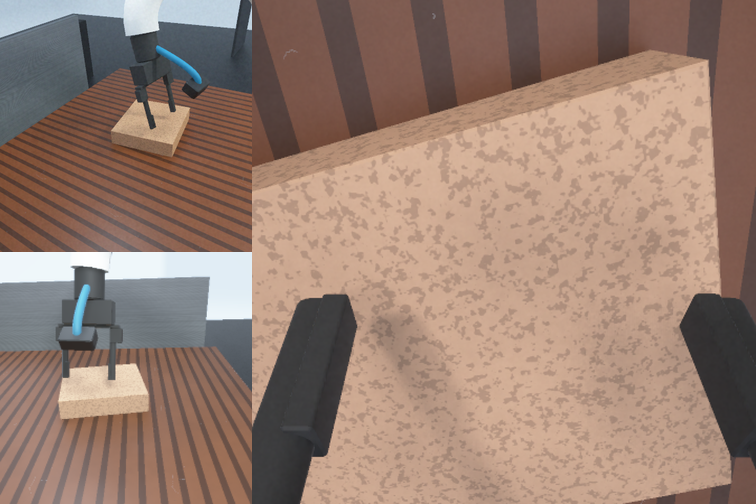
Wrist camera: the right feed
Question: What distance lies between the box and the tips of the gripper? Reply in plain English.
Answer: From the end effector fingertips to the box it is 2.7 cm.

